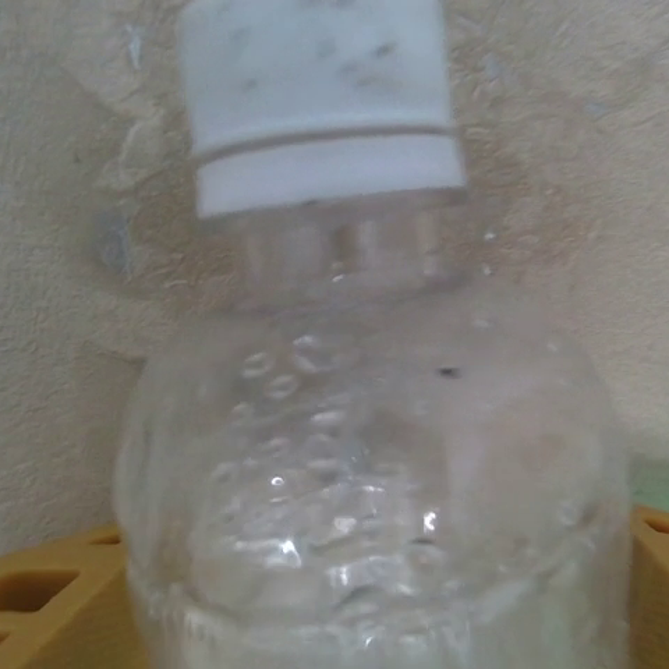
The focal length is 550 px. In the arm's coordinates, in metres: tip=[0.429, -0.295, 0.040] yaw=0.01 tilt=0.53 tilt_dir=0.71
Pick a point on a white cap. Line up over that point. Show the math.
White cap: pixel (318, 98)
Where the gripper would land: (383, 529)
Error right in the picture ≈ -0.015 m
Error up in the picture ≈ 0.066 m
Picture right, in the arm's axes = (cos(yaw), sin(yaw)) = (cos(0.01), sin(0.01)) = (1.000, 0.010)
Picture up, in the arm's axes = (-sin(yaw), cos(yaw)) = (-0.010, 1.000)
Move = error right * picture right + error up * picture up = -0.015 * (1.000, 0.010) + 0.066 * (-0.010, 1.000) = (-0.016, 0.066) m
Goal = tip + move = (0.429, -0.295) + (-0.016, 0.066) = (0.413, -0.229) m
Distance to move = sqrt((-0.016)^2 + 0.066^2) = 0.068 m
Already lined up (within 0.02 m)? 0.068 >= 0.02, so no
